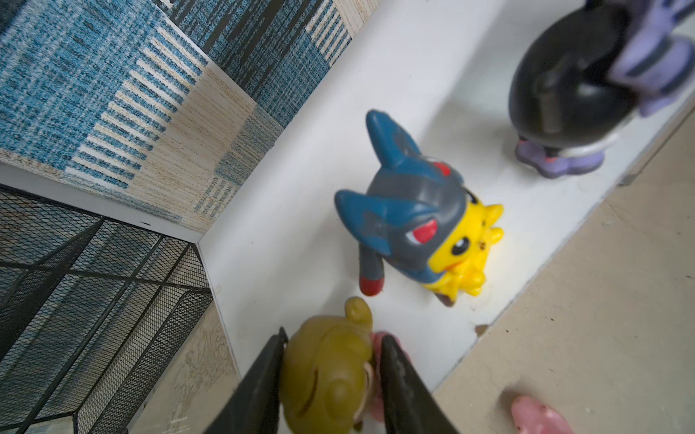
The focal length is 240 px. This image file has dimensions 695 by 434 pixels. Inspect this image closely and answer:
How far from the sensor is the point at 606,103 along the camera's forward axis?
0.061 m

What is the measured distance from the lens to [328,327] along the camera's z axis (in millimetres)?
83

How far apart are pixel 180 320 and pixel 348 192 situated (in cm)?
48.4

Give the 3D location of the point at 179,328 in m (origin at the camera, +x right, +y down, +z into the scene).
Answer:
(-0.271, 0.196, 0.429)

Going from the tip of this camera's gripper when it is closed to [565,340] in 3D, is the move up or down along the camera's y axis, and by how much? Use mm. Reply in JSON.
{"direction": "down", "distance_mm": 47}

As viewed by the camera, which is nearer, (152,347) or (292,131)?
(292,131)

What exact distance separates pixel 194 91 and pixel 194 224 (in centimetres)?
20.0

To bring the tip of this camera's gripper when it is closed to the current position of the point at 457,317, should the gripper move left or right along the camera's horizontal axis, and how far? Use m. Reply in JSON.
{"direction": "right", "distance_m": 0.052}

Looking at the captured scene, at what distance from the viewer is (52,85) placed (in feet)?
0.851

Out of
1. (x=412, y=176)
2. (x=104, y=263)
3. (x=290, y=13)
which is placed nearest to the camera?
(x=412, y=176)

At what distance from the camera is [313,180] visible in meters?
0.175

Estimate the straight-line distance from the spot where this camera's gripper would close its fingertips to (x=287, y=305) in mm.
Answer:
60

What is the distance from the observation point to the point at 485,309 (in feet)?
0.317

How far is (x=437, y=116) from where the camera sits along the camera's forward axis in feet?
0.457

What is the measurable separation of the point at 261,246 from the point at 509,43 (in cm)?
19.0

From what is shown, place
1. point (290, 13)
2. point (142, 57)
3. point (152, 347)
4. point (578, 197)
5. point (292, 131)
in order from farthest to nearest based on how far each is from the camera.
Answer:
point (152, 347), point (290, 13), point (142, 57), point (292, 131), point (578, 197)

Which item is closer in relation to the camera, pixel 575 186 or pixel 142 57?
pixel 575 186

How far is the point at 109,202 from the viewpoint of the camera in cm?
32.7

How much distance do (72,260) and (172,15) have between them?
31.7 cm

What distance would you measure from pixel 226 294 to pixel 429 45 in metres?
0.217

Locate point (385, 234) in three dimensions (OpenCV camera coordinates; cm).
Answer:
(1.4, 0.6, 6.7)

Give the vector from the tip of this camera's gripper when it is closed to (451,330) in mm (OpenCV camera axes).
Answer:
(49, -4, 6)

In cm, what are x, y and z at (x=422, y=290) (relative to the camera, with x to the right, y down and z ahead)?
(4.0, 3.5, 11.1)

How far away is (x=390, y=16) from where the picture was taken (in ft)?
0.641

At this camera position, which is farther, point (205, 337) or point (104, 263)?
point (205, 337)

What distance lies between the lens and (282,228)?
0.571 ft

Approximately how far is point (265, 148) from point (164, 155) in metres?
0.155
